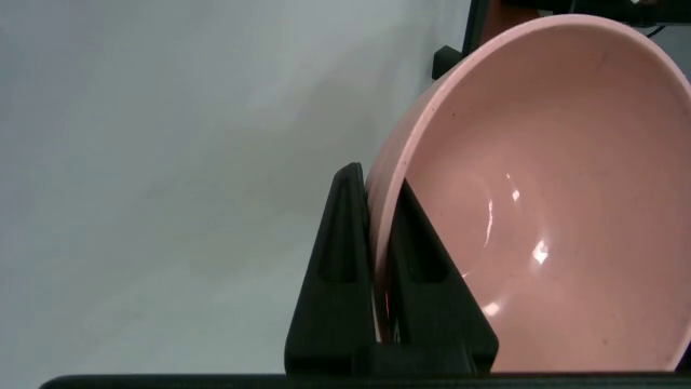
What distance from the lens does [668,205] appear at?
0.425ft

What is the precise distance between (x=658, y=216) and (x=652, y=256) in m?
0.02

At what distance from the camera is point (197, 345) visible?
0.628 feet

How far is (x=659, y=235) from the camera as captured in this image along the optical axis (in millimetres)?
134

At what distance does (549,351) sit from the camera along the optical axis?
0.14 metres

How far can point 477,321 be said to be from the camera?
0.217 feet

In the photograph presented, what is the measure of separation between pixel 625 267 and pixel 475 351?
12.4 centimetres

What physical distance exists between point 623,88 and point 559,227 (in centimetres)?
6.2

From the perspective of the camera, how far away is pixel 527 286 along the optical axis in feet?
0.51

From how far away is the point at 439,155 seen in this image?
14.0cm

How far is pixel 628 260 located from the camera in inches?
5.61

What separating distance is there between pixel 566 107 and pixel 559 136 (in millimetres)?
14

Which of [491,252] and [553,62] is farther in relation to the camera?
[491,252]

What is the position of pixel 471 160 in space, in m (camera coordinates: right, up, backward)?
(0.054, 0.018, -0.147)

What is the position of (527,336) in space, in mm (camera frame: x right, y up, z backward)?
(79, -57, -148)

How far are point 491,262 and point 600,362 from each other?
5.5cm

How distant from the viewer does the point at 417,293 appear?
7.2 centimetres

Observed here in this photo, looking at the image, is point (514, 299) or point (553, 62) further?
point (514, 299)

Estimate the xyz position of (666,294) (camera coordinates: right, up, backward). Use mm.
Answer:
(126, -35, -134)

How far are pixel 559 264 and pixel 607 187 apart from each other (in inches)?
1.50

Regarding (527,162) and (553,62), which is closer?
(553,62)
